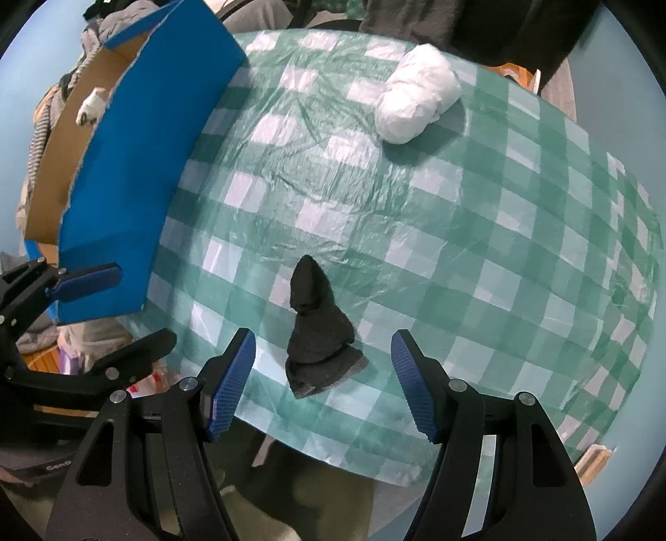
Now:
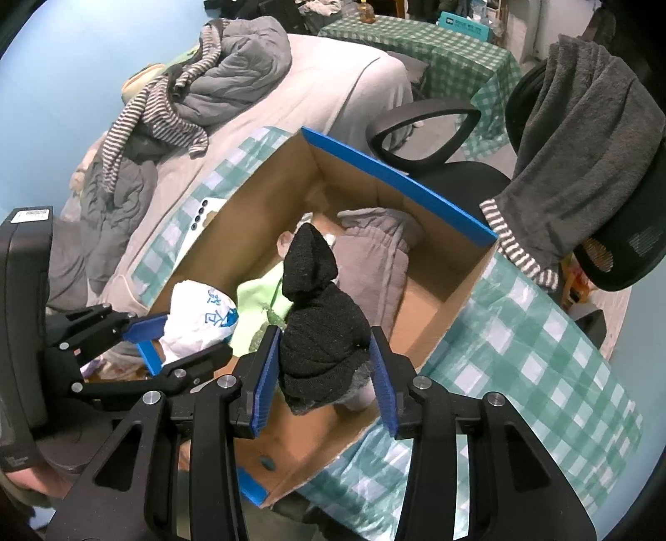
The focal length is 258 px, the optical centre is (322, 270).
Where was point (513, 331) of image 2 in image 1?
[316, 68]
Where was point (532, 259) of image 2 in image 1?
hidden
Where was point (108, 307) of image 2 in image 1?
moved
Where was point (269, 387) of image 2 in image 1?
on the gripper
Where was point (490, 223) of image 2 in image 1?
hidden
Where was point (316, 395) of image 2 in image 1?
on the gripper
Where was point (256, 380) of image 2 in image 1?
on the gripper
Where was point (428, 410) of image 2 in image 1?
on the gripper
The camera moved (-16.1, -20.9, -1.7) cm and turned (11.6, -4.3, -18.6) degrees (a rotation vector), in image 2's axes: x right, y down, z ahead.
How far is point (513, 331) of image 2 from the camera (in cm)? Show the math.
Match in image 1: (316, 68)
Lens distortion: too large to triangulate
Estimated depth ≈ 23.4 cm
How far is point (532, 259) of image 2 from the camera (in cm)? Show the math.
Match in image 1: hidden, so can't triangulate
Estimated depth ≈ 40.9 cm
